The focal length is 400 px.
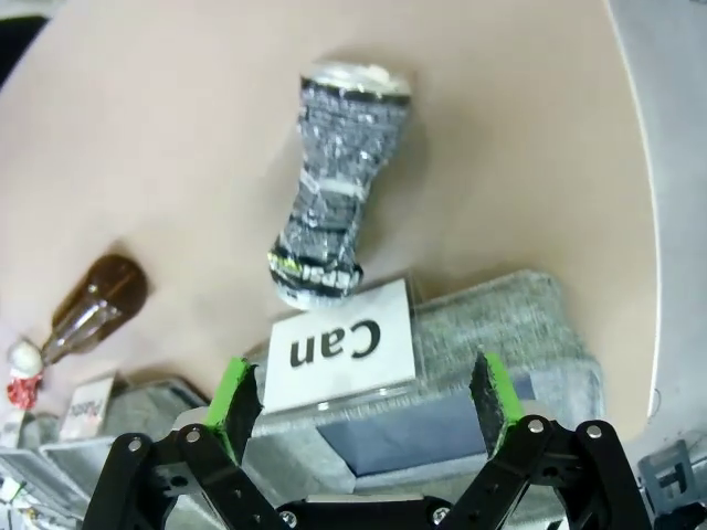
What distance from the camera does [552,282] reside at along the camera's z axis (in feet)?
0.826

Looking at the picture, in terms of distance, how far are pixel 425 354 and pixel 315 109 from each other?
0.150 meters

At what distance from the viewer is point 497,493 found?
0.073 meters

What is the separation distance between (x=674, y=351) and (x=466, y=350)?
1659mm

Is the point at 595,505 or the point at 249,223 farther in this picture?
the point at 249,223

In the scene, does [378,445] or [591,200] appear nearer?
[591,200]

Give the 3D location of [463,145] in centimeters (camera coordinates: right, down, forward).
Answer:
(6.5, -7.6, 22.5)

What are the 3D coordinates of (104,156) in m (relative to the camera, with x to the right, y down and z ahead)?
(-0.187, -0.087, 0.254)

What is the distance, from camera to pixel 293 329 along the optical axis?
294mm

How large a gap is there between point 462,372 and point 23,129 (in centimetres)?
39.1

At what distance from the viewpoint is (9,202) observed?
28.7 centimetres

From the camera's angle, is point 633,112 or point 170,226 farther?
point 170,226

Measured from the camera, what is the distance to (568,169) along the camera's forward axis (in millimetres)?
221

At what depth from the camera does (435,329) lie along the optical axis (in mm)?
245

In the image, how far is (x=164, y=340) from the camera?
13.46 inches

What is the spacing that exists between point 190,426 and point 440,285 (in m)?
0.209

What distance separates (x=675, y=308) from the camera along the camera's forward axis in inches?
46.05

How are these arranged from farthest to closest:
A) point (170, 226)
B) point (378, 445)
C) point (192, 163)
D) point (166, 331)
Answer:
point (378, 445), point (166, 331), point (170, 226), point (192, 163)

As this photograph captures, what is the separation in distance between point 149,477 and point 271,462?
29.1cm

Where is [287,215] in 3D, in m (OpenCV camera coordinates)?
(-0.044, -0.038, 0.263)

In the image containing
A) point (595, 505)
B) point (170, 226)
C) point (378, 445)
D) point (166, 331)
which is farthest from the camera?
point (378, 445)

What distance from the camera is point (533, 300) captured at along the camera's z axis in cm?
22.8

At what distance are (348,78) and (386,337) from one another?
15.2cm
